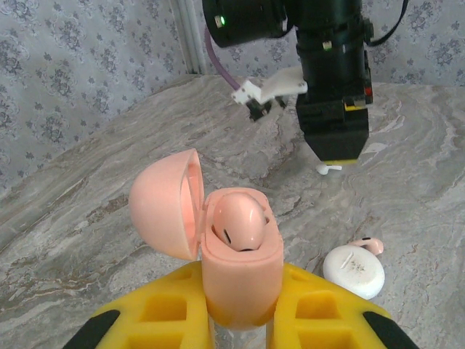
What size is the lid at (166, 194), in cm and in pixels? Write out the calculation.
True size ≈ 2.7 cm
Edge pixels: (160, 251), (171, 155)
Size in pixels = √((171 − 160)² + (251 − 155)²) = 97 px
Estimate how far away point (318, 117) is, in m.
0.268
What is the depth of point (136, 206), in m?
0.071
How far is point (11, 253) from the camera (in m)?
0.336
